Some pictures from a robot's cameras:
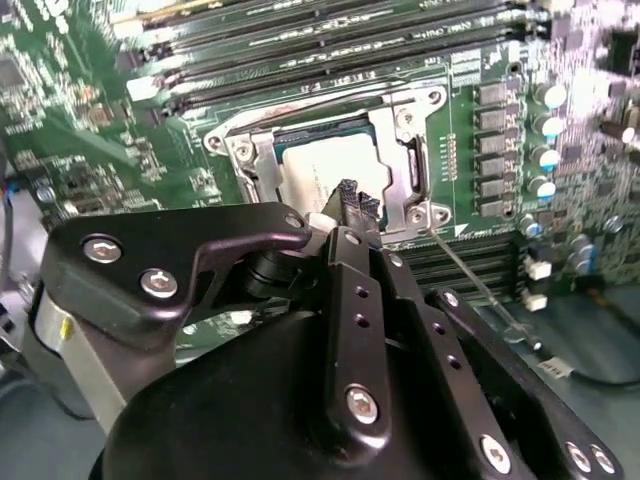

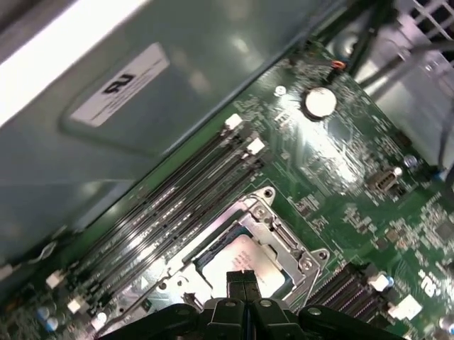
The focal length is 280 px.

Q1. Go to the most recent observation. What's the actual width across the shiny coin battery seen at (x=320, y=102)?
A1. roughly 2.3 cm

